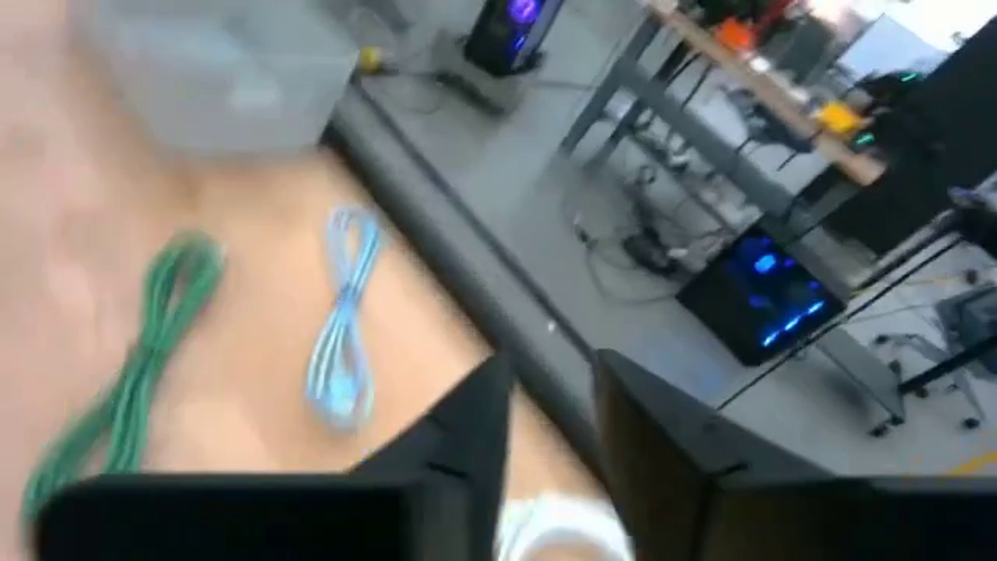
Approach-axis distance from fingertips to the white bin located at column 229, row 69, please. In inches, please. 9.2
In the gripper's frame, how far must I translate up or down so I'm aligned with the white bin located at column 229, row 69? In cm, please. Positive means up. 6.9
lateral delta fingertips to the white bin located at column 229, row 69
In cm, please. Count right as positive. -17.7
